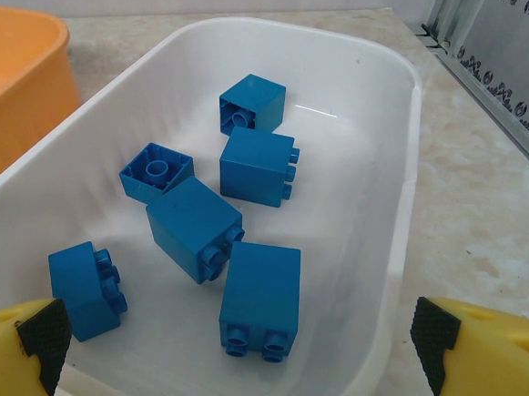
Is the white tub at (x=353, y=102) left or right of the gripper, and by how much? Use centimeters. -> Right by 8.1 cm.
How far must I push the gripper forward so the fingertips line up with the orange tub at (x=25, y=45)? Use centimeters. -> 23.0 cm.
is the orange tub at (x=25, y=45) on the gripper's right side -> Nope.
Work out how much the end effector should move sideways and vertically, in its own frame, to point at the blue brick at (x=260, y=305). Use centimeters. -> Right by 0.8 cm; down by 3.8 cm.
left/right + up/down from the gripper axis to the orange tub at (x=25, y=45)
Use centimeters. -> Left by 17.0 cm; up by 4.7 cm.
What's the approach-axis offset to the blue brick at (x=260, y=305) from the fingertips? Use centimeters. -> 4.2 cm.
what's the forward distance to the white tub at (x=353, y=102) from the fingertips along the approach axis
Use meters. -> 0.189 m.
